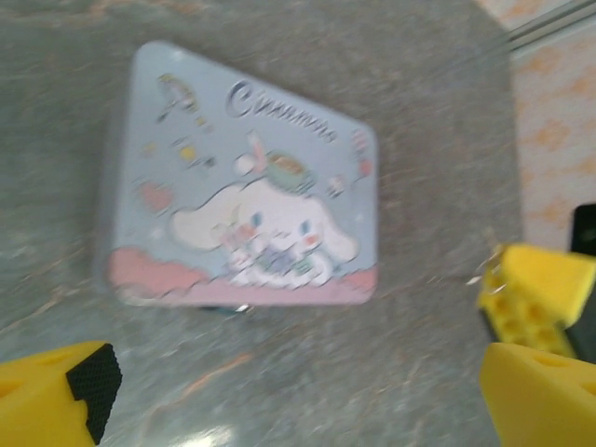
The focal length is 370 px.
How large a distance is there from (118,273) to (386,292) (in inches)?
11.20

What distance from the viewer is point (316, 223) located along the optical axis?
0.23 meters

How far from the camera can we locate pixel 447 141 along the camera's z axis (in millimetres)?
486

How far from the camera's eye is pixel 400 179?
415 millimetres

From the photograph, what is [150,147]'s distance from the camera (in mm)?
173

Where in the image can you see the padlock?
(225, 308)

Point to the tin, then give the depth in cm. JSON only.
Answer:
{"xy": [252, 178], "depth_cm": 20.6}

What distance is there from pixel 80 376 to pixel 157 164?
115 millimetres

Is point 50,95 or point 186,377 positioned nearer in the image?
point 50,95

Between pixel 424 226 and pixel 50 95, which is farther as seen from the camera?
pixel 424 226

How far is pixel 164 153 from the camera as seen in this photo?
17.7 cm

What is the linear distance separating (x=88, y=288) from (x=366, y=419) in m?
0.27

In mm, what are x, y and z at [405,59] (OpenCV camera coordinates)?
(138, -203, 447)

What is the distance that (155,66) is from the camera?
0.18m

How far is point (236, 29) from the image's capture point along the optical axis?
0.30 metres

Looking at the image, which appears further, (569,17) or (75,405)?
(569,17)

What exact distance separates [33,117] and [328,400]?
0.30 metres

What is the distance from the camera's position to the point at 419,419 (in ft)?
1.29

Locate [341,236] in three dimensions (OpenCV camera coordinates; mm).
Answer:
(32, 8, 243)
